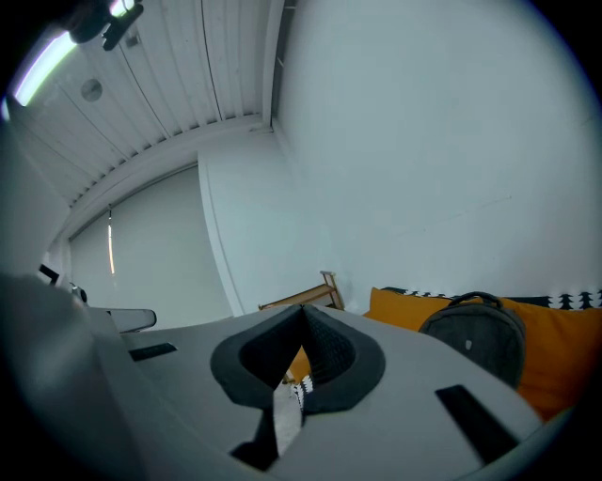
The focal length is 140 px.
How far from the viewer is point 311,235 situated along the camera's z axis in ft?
4.701

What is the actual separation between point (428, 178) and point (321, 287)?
3.654ft

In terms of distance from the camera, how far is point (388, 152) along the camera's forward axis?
0.490 meters

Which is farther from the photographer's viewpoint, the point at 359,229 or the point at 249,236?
the point at 249,236

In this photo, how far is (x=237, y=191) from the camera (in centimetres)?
136.3

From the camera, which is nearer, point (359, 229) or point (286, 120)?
point (359, 229)

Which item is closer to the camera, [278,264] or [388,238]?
[388,238]

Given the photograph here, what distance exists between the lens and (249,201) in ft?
4.493

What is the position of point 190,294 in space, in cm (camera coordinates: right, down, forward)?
(-120.8, 62.4, 126.3)

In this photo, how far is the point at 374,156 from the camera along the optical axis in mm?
562

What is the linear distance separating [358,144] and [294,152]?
3.007ft

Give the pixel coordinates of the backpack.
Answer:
(474, 339)

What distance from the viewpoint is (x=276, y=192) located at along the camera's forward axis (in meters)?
1.438

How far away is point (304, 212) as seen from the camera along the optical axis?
145.7 cm

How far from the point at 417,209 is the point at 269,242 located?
1.171 metres

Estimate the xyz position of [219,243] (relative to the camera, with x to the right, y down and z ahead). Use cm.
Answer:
(-77.7, 6.1, 124.9)

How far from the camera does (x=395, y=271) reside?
25.59 inches

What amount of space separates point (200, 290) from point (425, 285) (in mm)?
1849
